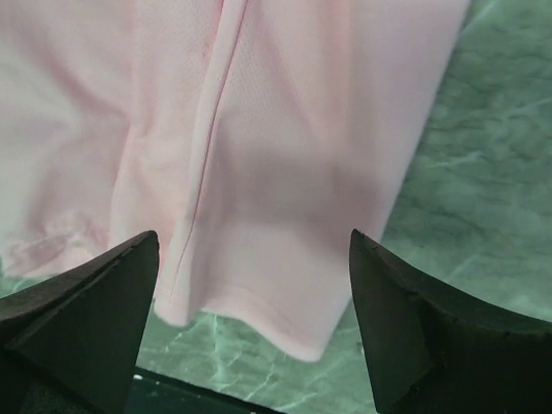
Depth to the shirt at (268,154), please.
I'd estimate 16.8 cm.

what depth is pixel (276,230) at
I'd estimate 18.7 cm.

depth from camera for pixel (214,231)
About 18.6 cm from the camera.

Estimate the camera's range to pixel (64,400).
It's 8.2 cm away.

how far is it pixel (64,400) to pixel (214,231)
approx 10.9 cm

Pixel (476,127) — depth?
It's about 16.3 cm away.

